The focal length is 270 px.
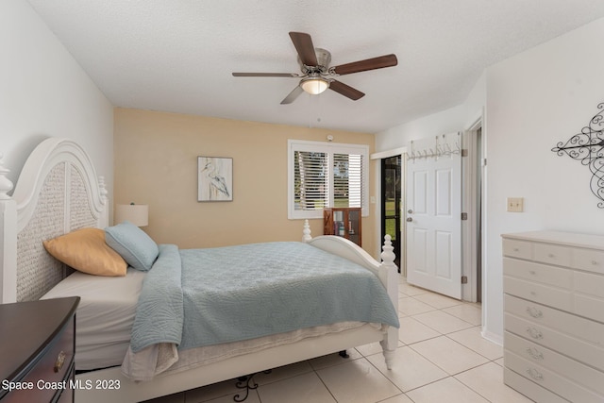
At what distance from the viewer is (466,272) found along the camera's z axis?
338 cm

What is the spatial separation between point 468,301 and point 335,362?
7.16ft

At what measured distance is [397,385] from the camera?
191 cm

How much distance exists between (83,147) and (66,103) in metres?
0.43

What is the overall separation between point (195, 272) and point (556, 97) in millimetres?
3032

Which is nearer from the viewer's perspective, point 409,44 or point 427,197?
point 409,44

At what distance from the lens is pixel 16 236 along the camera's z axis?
1326mm

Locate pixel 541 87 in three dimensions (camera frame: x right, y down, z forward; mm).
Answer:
(1891, -903, 2143)

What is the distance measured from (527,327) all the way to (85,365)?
264 cm

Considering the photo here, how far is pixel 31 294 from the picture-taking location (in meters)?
1.50

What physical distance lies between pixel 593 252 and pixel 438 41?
1.70 m

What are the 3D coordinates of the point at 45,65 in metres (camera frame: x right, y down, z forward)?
(-1.73, -0.92, 1.83)

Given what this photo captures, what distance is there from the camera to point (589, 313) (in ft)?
4.97

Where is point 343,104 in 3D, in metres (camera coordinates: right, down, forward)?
(0.51, -1.21, 3.38)

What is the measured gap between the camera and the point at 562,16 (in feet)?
5.90

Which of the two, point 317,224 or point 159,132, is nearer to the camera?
point 159,132

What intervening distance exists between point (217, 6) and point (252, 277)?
1.77m

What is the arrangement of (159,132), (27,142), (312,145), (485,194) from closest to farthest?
1. (27,142)
2. (485,194)
3. (159,132)
4. (312,145)

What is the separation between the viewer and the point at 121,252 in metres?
1.95

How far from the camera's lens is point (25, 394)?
2.05ft

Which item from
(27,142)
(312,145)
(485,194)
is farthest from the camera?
(312,145)

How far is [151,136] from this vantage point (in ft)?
11.7

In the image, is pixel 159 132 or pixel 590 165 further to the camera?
pixel 159 132
